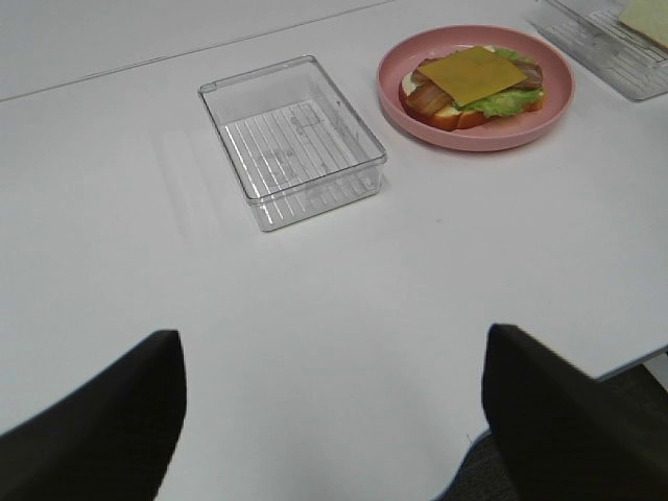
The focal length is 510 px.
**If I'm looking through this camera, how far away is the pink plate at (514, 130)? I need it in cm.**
54

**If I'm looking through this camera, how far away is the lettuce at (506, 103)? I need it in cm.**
54

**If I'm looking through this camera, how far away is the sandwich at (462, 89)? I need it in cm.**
54

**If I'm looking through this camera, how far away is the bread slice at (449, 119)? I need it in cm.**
53

